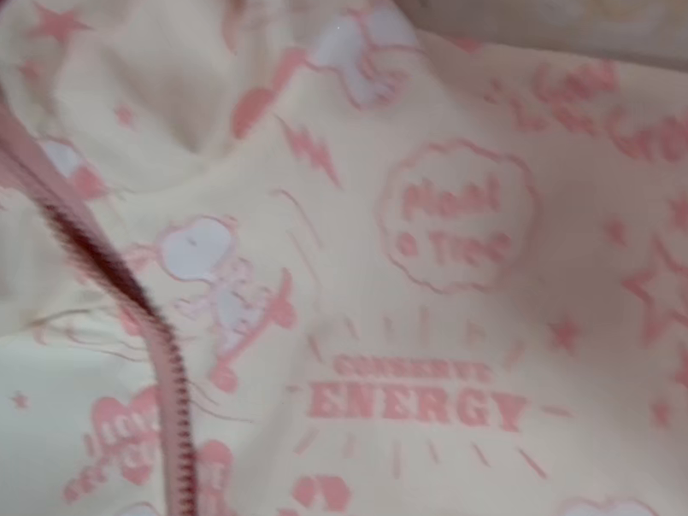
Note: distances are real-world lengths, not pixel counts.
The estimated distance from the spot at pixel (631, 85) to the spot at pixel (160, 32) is 12.4 cm.
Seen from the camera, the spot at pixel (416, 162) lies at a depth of 15.0 cm.
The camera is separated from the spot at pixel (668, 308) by 12.5 cm.
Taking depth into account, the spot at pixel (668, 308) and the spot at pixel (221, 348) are 13.0 cm apart.
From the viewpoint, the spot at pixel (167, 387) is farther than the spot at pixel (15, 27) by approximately 2.8 cm.
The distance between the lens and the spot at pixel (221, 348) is 18.8 cm.
